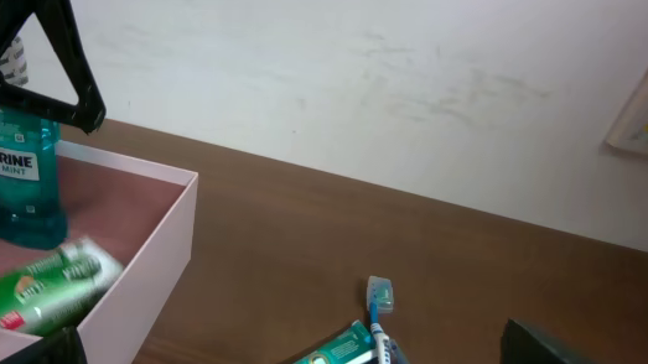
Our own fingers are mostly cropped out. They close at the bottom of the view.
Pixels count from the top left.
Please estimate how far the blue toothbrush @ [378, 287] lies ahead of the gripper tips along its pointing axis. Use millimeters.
Looks like 240 millimeters.
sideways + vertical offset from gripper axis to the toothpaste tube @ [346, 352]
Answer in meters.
It's 0.051 meters right and 0.159 meters down in the gripper's frame.
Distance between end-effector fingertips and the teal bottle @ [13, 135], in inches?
Estimated at 11.7 inches.
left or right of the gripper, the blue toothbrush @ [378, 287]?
Right!
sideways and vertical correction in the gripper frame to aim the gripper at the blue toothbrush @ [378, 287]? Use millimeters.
Aligning the claw with the blue toothbrush @ [378, 287] in the end effector's frame takes 93 millimeters right and 160 millimeters down.
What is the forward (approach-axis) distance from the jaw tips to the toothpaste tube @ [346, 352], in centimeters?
15.9 centimeters forward.
